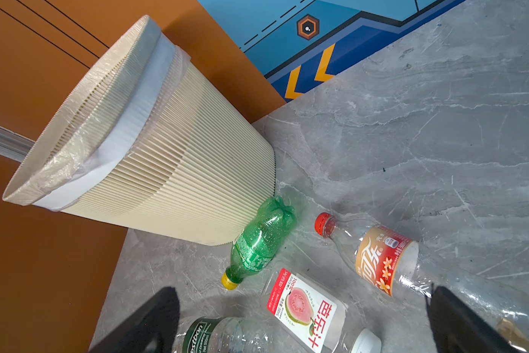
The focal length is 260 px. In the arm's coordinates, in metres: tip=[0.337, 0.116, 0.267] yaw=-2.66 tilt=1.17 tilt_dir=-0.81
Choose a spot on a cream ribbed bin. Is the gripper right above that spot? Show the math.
Cream ribbed bin: at (148, 156)
Spot straight below the gripper: (433, 331)
Offset right in the picture ≈ -0.227 m
Offset up in the picture ≈ 0.161 m
Picture right, in the arm's axes = (cos(yaw), sin(yaw)) = (cos(-2.66), sin(-2.66)) = (-0.886, -0.463)
Picture up, in the arm's axes = (-sin(yaw), cos(yaw)) = (0.463, -0.886)
Move = offset right × picture right + offset up × picture up = -0.227 × (-0.886, -0.463) + 0.161 × (0.463, -0.886) = (0.276, -0.038) m
Target = tip + move = (0.337, 0.116) + (0.276, -0.038) = (0.613, 0.078) m
Distance to move = √(0.276² + (-0.038)²) = 0.279 m
Lined up (within 0.02 m)? 0.279 ≥ 0.02, so no
